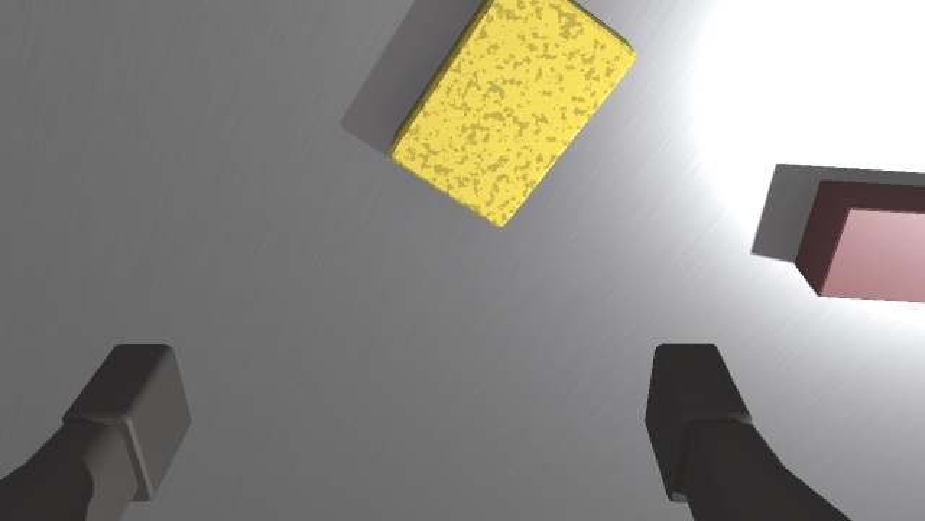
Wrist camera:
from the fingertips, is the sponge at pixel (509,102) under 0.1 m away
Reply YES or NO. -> NO
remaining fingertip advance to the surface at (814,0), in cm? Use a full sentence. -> Depth-wise, along the approach, the surface at (814,0) lies in front of the fingers by 26 cm.
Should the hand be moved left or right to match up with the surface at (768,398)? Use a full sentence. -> Compared with the jaws, the surface at (768,398) is off to the right.
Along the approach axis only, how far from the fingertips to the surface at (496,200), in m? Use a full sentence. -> Moving straight along its axis, the tool tip reaches the level of the surface at (496,200) after 0.24 m.
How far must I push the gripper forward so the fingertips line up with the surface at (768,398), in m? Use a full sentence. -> To be level with the surface at (768,398), the gripper must still advance 0.26 m.
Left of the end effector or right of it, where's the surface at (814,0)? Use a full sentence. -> The lateral correction needed for the surface at (814,0) is to the right.
